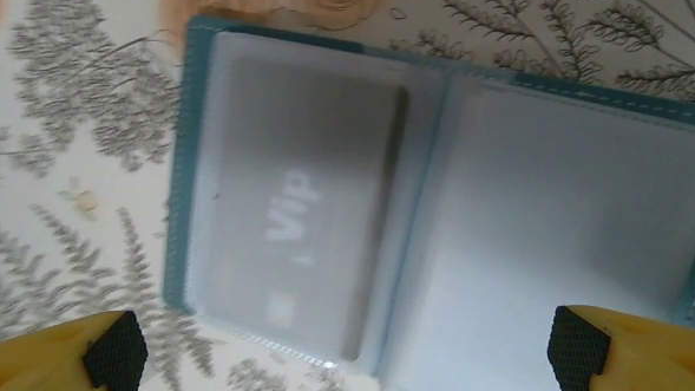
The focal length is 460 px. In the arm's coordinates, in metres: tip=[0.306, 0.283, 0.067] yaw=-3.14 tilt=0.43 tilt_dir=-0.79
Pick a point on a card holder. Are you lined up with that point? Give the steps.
Card holder: at (389, 216)
Spot straight below the gripper: (390, 259)
Error right in the image ≈ 0.000 m
Error up in the image ≈ 0.012 m
Image right, in the arm's axes = (cos(yaw), sin(yaw)) = (cos(-3.14), sin(-3.14)) = (-1.000, -0.002)
Image up, in the arm's axes = (-sin(yaw), cos(yaw)) = (0.002, -1.000)
Move = error right · image right + error up · image up = 0.000 · (-1.000, -0.002) + 0.012 · (0.002, -1.000) = (0.000, -0.012) m
Goal = tip + move = (0.306, 0.283) + (0.000, -0.012) = (0.306, 0.271) m
Distance to move = √(0.000² + (-0.012)²) = 0.012 m
Lined up (within 0.02 m)? 0.012 < 0.02, so yes
